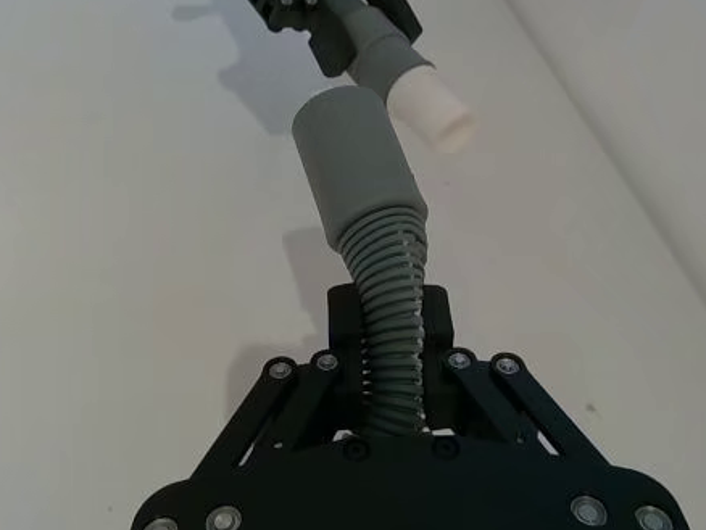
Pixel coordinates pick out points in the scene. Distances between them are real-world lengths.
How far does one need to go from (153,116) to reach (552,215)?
0.289 metres

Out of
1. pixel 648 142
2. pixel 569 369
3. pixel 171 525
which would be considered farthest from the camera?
pixel 648 142

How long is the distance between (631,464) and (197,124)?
311 mm

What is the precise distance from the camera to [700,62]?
50.5 cm

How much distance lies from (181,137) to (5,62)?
0.333 ft

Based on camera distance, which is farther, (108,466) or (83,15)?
(83,15)

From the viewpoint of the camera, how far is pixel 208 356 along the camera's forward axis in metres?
0.288

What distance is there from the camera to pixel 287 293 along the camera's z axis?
1.052ft

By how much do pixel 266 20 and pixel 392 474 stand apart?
0.191m

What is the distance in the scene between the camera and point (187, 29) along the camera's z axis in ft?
1.331

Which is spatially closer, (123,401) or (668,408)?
(123,401)

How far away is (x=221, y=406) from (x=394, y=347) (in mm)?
143

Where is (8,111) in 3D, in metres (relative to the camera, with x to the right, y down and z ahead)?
(-0.177, -0.079, 0.322)

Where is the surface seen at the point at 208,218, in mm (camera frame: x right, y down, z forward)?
(-75, -25, 329)

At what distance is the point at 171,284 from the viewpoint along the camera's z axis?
0.989 ft

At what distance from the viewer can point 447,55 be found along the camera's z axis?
1.790ft

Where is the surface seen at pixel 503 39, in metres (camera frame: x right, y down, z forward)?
(0.145, -0.218, 0.597)

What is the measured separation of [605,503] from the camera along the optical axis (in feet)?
0.361

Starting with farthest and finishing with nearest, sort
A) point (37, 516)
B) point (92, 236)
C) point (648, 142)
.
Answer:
point (648, 142) → point (92, 236) → point (37, 516)

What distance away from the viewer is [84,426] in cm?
25.3

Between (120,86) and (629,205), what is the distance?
1.309 feet

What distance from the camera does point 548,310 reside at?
41.0 cm

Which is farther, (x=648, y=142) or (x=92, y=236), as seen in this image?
(x=648, y=142)
